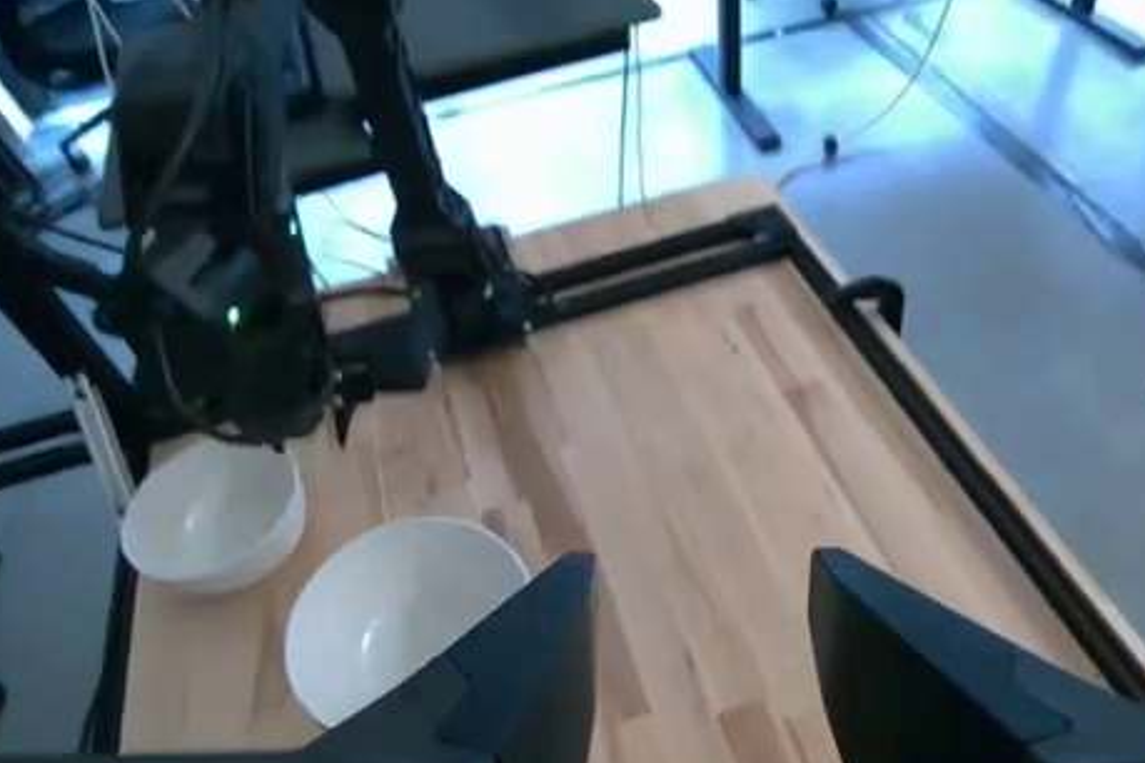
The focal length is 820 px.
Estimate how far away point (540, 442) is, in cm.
80.3
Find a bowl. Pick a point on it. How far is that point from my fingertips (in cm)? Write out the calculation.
Where the fingertips would meet: pixel (715, 584), depth ≈ 10.9 cm
Bowl: pixel (213, 519), depth ≈ 74.0 cm
Ahead = object depth - fingertip depth = 74.0 - 10.9 = 63.1 cm
Right of the fingertips ≈ -39.8 cm
Down from the fingertips ≈ 4.9 cm
Straight-line distance = sqrt(ahead^2 + right^2 + down^2) = sqrt(63.1^2 + (-39.8)^2 + 4.9^2) = 74.8 cm
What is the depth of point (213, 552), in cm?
73.2
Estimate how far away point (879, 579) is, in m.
0.095
